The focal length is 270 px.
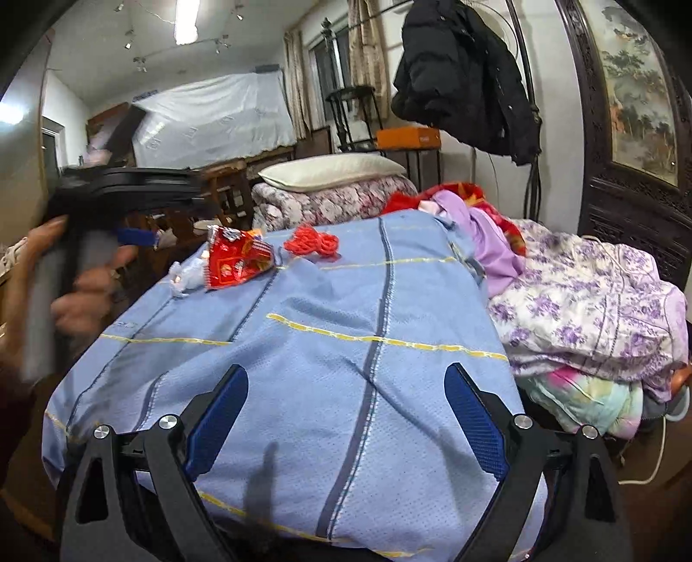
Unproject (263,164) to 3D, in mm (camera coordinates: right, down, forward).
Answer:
(-1045, -1608, 2898)

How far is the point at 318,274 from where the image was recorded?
0.984ft

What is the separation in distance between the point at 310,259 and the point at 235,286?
109mm

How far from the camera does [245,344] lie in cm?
19.4

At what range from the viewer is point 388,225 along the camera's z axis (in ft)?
1.514

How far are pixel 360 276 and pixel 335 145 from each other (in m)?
2.551

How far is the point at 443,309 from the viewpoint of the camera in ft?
0.749

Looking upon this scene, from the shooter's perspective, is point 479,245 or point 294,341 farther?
point 479,245

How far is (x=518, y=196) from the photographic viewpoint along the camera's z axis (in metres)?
1.115

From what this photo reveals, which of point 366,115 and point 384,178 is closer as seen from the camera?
point 384,178

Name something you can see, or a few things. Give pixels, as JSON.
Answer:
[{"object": "purple floral quilt", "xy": [597, 303]}]

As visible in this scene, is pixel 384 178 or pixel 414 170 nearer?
pixel 384 178

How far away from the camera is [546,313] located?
39.2 cm

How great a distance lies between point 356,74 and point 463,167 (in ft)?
3.832

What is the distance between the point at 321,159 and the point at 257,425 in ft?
4.316

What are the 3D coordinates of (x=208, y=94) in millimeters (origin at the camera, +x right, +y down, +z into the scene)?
(-1638, -2354, 2151)

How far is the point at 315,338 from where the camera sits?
21.0 cm

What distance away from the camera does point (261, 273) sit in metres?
0.354
